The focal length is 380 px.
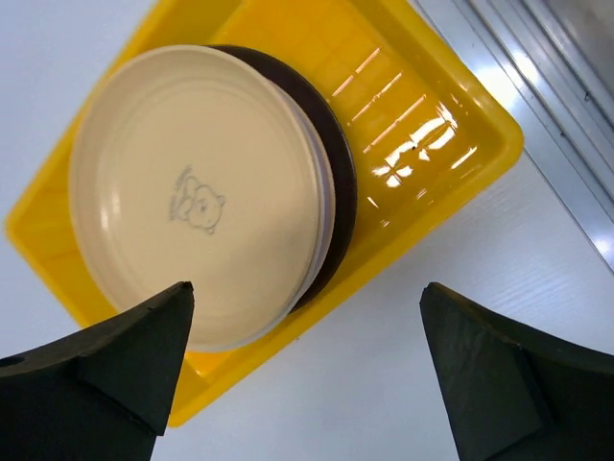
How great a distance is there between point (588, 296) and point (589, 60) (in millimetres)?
168

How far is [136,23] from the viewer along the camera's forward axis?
32.9cm

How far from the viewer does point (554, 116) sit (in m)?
0.268

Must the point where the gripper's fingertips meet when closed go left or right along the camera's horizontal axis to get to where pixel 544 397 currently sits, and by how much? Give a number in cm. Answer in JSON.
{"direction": "right", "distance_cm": 4.7}

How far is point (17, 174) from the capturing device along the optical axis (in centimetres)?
39.5

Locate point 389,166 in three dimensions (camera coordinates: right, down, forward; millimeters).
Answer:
(60, -54, 297)

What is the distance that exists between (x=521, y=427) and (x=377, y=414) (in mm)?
291

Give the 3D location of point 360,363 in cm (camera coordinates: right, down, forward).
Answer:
(4.1, 11.5, 33.8)

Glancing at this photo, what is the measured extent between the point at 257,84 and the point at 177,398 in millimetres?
285

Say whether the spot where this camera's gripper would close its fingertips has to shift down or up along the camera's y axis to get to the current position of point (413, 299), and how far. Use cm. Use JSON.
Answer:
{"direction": "down", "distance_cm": 3.2}

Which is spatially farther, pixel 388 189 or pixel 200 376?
pixel 200 376

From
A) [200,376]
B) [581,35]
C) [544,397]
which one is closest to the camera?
[544,397]

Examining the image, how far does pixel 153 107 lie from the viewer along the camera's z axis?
268 mm

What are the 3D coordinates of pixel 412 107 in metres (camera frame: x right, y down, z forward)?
(0.074, -0.097, 0.285)

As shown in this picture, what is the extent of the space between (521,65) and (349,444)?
35.1 cm

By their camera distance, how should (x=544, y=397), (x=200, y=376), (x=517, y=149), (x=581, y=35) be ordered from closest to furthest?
1. (x=544, y=397)
2. (x=517, y=149)
3. (x=581, y=35)
4. (x=200, y=376)

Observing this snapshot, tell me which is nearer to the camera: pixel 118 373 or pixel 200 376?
pixel 118 373

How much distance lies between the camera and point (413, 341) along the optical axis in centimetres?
32.1

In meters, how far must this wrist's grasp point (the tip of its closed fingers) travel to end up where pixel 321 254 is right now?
0.105

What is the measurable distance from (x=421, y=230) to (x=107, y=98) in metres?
0.235

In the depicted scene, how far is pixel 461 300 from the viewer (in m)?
0.120

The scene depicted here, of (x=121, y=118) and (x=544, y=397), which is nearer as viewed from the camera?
(x=544, y=397)

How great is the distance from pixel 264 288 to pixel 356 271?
2.55 inches

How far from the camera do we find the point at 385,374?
1.094ft

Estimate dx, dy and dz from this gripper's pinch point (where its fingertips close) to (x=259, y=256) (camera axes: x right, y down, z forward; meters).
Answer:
(-0.034, -0.007, 0.110)

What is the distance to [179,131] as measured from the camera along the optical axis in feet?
0.879

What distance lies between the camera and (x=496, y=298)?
0.298 meters
